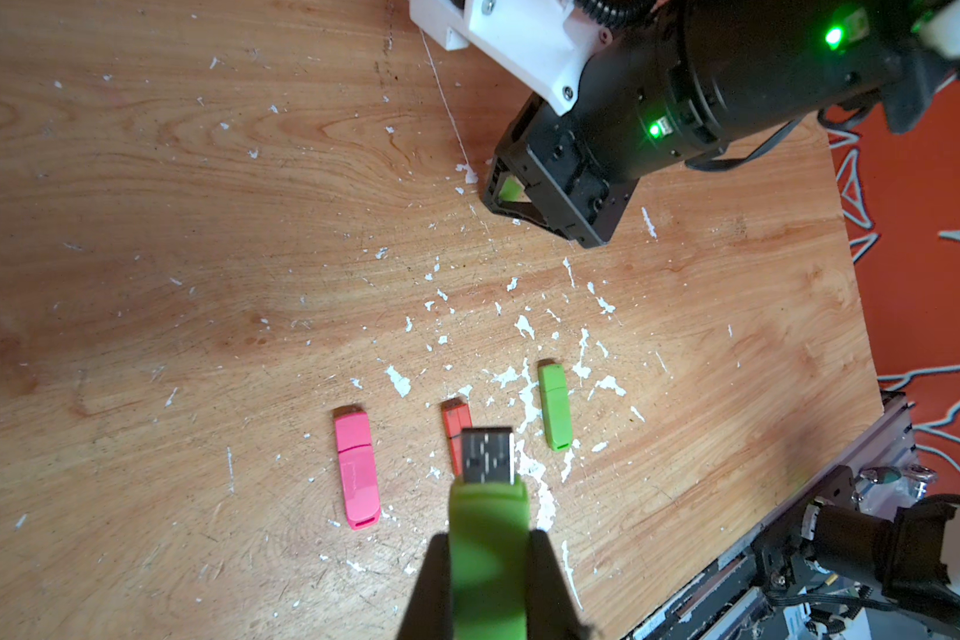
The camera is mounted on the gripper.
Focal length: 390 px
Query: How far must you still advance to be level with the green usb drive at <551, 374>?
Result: 17.7 centimetres
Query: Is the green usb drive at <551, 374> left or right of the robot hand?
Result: Right
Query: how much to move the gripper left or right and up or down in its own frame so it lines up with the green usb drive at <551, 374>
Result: Right 4.2 centimetres, down 6.6 centimetres
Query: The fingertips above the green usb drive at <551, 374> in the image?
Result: No
